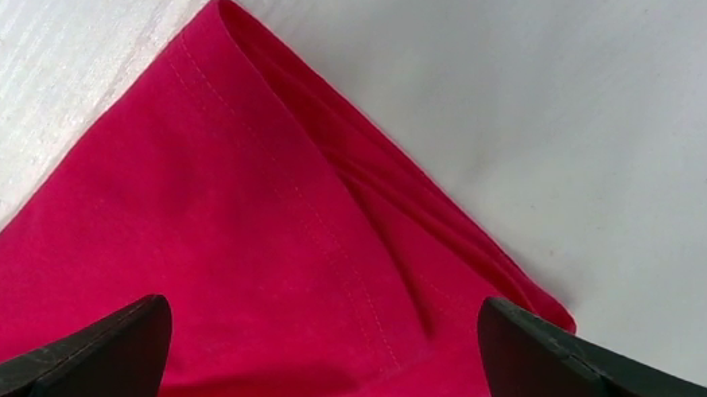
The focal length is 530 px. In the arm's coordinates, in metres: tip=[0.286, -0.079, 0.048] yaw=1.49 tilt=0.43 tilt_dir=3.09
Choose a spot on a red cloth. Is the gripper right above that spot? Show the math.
Red cloth: at (325, 281)
Where the gripper would land: (317, 239)
Error right in the image ≈ 0.002 m
Error up in the image ≈ -0.017 m
Image right, in the arm's axes = (cos(yaw), sin(yaw)) = (cos(1.49), sin(1.49)) = (0.081, 0.997)
Image up, in the arm's axes = (-sin(yaw), cos(yaw)) = (-0.997, 0.081)
Move = error right × image right + error up × image up = 0.002 × (0.081, 0.997) + (-0.017) × (-0.997, 0.081) = (0.017, 0.001) m
Target = tip + move = (0.286, -0.079) + (0.017, 0.001) = (0.303, -0.078) m
Distance to move = √(0.017² + 0.001²) = 0.017 m
Lined up (within 0.02 m)? 0.017 < 0.02, so yes
